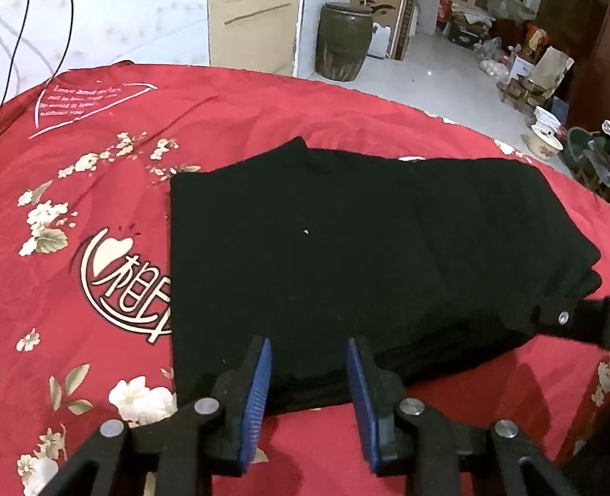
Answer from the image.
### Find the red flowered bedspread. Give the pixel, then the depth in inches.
<52, 294>, 7.5 inches

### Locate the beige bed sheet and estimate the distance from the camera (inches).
I'd need a view that shows the beige bed sheet, and this one doesn't.

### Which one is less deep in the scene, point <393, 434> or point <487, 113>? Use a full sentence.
The nearer to the camera, of point <393, 434> and point <487, 113>, is point <393, 434>.

